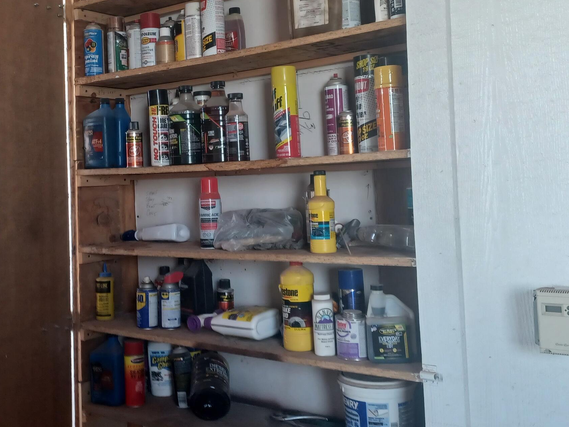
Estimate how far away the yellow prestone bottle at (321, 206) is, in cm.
193.7
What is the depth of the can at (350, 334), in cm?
176.6
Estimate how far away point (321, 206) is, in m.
1.903
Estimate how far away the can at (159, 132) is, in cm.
228.0
